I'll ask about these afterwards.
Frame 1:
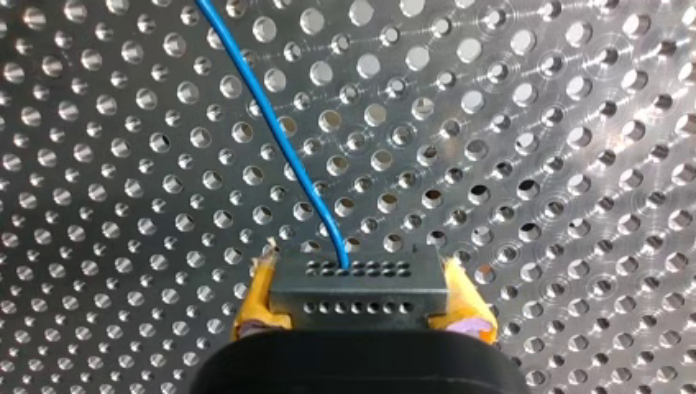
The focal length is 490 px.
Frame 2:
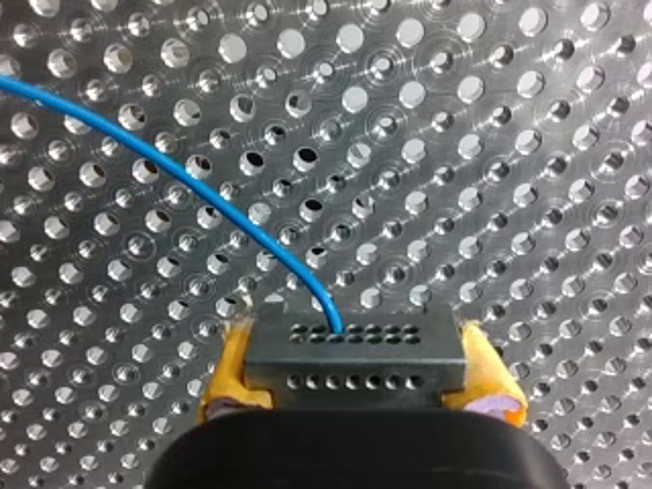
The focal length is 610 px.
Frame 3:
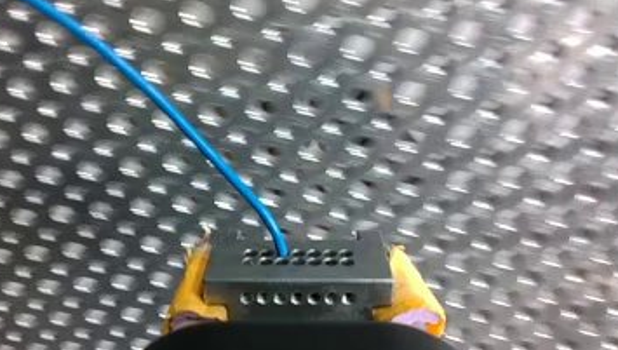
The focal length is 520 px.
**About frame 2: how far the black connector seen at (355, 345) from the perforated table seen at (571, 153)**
~14.1 centimeters

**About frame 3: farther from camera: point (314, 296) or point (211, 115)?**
point (211, 115)

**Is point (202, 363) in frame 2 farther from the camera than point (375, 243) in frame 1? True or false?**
true

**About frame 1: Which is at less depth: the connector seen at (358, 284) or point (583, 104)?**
the connector seen at (358, 284)

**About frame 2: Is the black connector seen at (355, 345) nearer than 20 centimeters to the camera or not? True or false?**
true

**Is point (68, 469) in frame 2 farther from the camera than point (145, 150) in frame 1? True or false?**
true

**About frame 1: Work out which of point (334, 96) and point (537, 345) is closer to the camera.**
point (334, 96)

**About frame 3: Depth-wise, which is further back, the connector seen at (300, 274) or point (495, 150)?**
point (495, 150)

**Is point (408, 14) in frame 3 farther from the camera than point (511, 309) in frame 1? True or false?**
false

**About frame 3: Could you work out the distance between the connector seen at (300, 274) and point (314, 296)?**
~0.6 centimeters

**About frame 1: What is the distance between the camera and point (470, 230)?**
~22.2 centimeters

